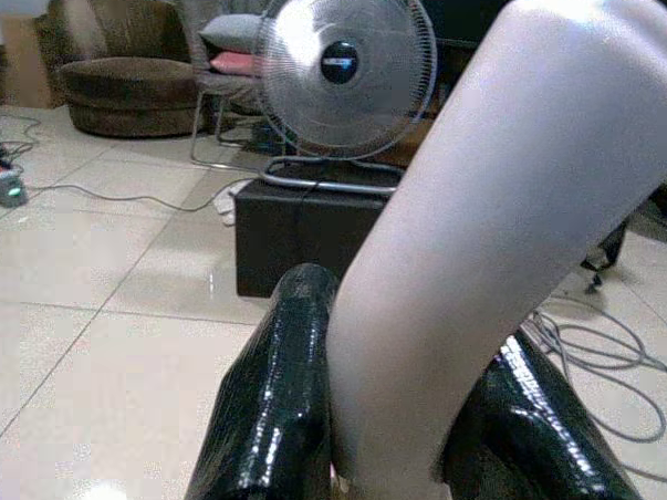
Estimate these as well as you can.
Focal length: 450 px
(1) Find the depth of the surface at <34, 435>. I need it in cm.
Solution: 79.2
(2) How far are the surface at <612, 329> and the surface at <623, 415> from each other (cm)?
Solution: 30.8
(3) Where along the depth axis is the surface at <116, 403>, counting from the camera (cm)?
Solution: 85.7
